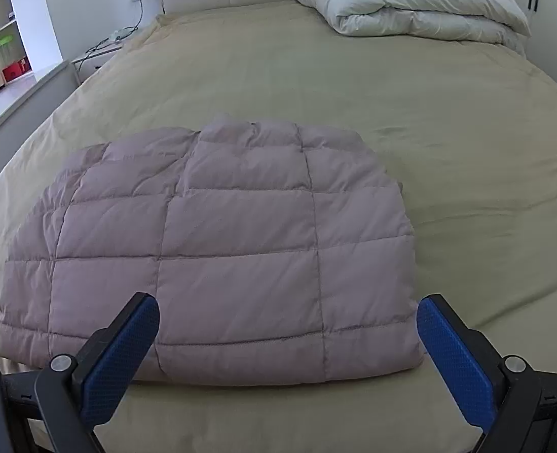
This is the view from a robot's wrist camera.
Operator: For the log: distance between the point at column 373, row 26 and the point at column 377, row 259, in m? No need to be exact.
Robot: 0.96 meters
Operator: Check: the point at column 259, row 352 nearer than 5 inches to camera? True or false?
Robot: false
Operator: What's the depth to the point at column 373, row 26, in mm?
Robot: 893 millimeters
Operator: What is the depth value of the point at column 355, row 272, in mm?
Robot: 298 millimeters
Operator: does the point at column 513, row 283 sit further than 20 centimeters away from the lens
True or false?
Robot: true
